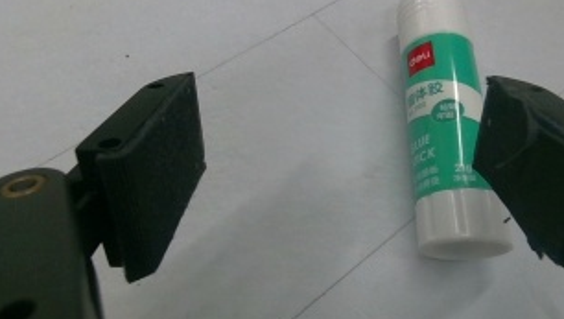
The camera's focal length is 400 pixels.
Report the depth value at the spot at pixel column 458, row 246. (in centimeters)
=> The spot at pixel column 458, row 246 sits about 10.6 centimeters away.
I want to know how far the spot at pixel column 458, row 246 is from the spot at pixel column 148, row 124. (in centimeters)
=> About 8.4 centimeters.
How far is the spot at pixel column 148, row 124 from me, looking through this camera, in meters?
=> Roughly 0.079 meters.
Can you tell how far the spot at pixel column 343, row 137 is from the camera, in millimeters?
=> Its depth is about 145 millimeters.
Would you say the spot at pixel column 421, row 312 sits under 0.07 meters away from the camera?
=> No.
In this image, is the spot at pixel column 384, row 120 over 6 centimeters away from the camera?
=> Yes.
